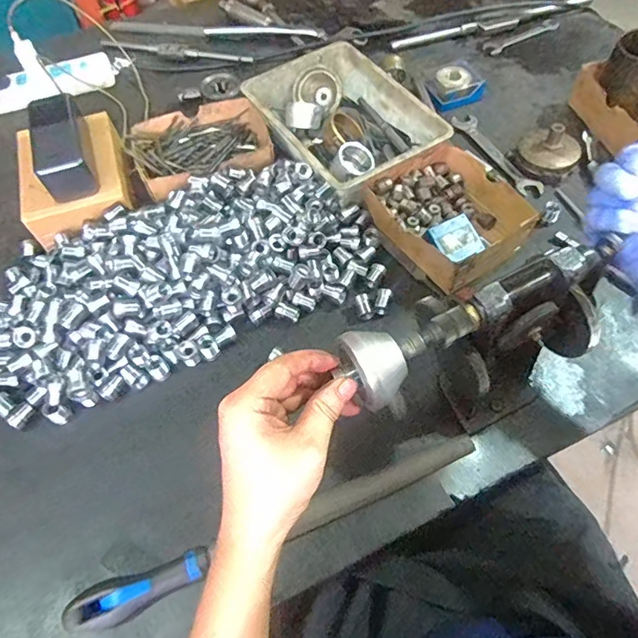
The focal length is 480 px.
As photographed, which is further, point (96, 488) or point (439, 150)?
point (439, 150)

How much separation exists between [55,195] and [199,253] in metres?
0.21

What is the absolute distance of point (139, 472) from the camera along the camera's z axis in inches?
17.70

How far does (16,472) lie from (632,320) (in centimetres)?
63.7

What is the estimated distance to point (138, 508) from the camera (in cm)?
43.3

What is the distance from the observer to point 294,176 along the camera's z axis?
60.0 cm

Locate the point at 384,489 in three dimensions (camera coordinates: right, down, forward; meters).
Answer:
(0.058, 0.150, 0.421)

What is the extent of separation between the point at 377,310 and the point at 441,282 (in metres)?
0.08

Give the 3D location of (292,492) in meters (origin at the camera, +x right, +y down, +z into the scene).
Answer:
(-0.015, 0.097, 0.268)

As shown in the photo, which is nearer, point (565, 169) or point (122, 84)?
point (565, 169)

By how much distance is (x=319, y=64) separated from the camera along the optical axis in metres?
0.65

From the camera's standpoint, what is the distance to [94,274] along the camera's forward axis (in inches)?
19.91

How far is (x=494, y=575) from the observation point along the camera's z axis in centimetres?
46.6

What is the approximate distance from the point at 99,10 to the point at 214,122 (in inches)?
69.47

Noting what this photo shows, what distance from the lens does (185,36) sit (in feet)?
2.71

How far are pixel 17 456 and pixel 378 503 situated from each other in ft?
1.13

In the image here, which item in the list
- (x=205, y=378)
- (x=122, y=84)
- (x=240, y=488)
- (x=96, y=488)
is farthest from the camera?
(x=122, y=84)

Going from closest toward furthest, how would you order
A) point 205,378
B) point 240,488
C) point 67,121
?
point 240,488
point 205,378
point 67,121

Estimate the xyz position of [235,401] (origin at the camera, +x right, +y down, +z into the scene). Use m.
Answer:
(-0.048, 0.047, 0.274)

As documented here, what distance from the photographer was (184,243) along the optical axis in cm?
51.0

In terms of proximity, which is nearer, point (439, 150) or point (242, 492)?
point (242, 492)

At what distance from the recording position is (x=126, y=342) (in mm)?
484

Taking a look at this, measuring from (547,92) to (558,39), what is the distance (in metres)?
0.16
